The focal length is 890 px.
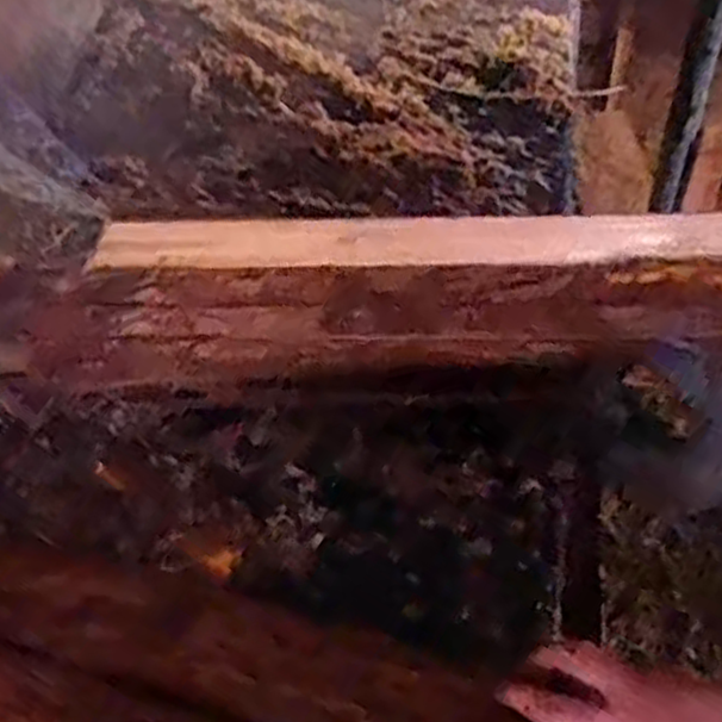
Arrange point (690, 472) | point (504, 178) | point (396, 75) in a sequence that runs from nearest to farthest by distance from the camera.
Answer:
1. point (690, 472)
2. point (504, 178)
3. point (396, 75)

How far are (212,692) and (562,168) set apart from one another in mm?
579

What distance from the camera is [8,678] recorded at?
49.3cm

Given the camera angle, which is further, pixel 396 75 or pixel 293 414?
pixel 396 75

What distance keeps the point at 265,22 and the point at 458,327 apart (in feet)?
1.935

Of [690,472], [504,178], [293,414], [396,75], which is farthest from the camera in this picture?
[396,75]

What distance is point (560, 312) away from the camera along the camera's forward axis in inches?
22.61

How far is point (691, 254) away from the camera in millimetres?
590

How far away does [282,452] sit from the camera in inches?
24.77

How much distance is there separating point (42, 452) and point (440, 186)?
1.339ft

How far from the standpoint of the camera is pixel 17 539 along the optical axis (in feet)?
1.942

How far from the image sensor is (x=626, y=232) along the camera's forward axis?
2.018 feet

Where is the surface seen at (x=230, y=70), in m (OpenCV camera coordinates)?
(-0.135, -0.299, 0.966)

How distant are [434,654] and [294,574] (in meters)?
0.103

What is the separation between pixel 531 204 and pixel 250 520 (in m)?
0.400

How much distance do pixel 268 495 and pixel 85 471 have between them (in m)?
0.131

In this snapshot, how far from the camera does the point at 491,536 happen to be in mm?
587

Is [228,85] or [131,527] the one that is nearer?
[131,527]

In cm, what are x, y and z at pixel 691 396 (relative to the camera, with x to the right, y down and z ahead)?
(20.4, 2.2, 54.5)

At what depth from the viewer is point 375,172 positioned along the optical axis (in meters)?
0.826

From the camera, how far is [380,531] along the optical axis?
1.926ft

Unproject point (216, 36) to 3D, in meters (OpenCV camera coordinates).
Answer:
(-0.156, -0.351, 1.016)
